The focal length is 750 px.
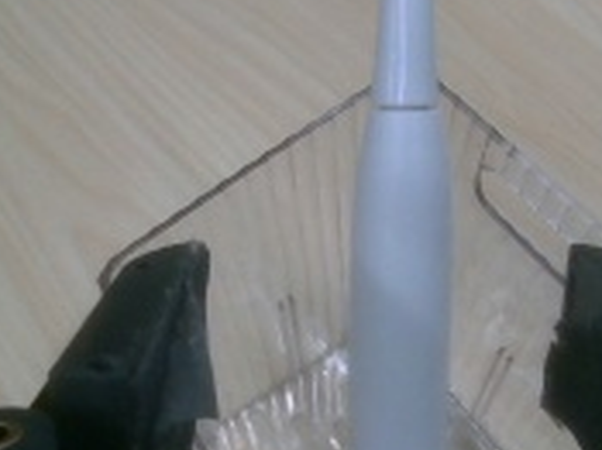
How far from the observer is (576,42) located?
0.343 m

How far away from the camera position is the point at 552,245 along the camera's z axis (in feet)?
0.551

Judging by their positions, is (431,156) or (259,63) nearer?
(431,156)

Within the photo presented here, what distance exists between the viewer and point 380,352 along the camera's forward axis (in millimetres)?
170

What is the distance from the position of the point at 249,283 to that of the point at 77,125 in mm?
160

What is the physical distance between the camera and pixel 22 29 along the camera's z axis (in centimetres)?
36.4

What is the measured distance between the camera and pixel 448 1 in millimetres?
361

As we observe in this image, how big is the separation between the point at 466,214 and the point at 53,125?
20.8 centimetres

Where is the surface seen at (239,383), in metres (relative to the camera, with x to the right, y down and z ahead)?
(-0.020, 0.051, 0.241)

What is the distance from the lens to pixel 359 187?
0.568 feet

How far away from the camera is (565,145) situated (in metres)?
0.310

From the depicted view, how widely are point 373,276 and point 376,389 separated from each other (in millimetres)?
26

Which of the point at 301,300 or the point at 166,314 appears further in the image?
the point at 301,300

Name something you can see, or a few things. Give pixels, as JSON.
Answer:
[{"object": "clear plastic box", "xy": [276, 225]}]

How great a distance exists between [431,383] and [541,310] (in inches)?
1.44

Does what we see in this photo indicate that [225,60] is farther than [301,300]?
Yes

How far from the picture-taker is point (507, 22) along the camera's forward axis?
0.352 m

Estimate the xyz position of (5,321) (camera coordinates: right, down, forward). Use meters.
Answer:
(-0.109, 0.036, 0.277)
